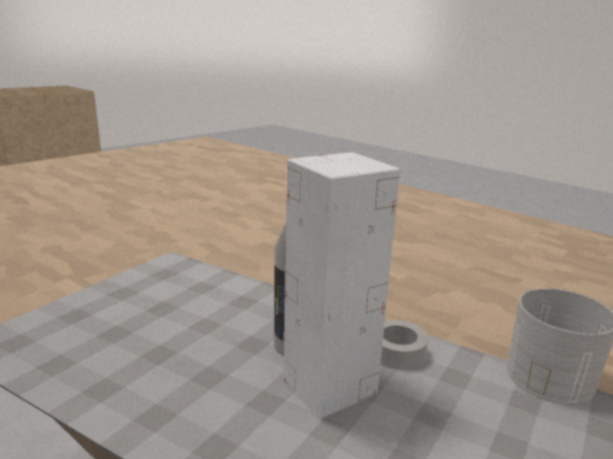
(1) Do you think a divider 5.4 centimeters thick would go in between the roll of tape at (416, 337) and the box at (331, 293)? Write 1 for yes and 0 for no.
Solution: 0
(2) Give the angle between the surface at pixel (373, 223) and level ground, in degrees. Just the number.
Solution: 90
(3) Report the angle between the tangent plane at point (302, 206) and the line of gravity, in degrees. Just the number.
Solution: 0
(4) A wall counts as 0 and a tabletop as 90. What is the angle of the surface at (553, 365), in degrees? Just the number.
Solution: 2
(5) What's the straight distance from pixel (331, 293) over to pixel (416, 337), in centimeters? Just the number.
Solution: 14.8
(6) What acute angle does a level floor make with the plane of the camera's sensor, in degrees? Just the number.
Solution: 69
